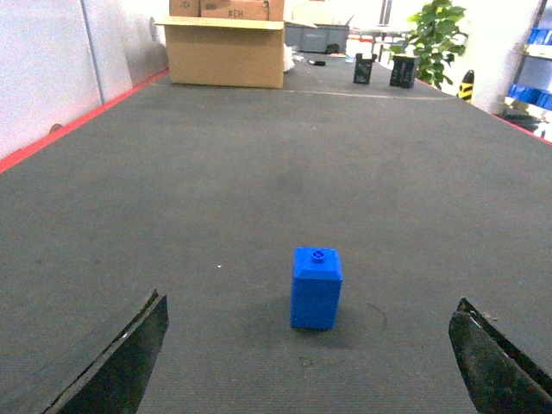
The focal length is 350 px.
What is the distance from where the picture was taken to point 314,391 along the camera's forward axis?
29.3 centimetres

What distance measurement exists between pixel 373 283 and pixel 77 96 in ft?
3.191

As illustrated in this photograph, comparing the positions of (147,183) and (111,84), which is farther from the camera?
(111,84)

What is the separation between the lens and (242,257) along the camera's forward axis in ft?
1.460

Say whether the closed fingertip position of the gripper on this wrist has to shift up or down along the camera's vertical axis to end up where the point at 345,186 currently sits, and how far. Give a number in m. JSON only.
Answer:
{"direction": "up", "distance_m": 0.076}

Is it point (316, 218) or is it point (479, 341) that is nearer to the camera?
point (479, 341)

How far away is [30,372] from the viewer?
27.9 cm

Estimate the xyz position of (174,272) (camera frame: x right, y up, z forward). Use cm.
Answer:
(-13.1, -6.8, 41.5)

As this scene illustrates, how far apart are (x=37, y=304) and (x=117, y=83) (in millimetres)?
1039

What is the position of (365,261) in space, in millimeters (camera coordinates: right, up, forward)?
(105, -60, 448)

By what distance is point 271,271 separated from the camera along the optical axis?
42.3 cm

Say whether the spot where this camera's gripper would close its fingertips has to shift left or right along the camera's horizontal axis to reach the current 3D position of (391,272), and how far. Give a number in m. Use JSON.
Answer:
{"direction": "right", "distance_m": 0.124}

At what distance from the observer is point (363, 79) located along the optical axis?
1607mm

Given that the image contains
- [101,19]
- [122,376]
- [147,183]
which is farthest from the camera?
[101,19]

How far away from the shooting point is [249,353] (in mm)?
322

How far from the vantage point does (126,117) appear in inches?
38.40

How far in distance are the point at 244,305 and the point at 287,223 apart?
0.176m

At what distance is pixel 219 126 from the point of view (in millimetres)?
938

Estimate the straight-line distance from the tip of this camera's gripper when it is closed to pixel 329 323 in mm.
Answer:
260

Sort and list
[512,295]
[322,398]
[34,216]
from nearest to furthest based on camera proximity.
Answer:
1. [322,398]
2. [512,295]
3. [34,216]

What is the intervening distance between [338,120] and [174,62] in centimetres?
72.9

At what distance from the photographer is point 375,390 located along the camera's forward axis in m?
0.296

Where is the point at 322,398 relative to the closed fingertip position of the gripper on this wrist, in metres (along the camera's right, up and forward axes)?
(0.023, -0.130, 0.187)

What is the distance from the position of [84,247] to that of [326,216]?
0.341 m

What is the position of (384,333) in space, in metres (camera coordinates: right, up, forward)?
(0.101, -0.119, 0.347)

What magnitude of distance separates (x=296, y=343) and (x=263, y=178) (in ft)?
1.237
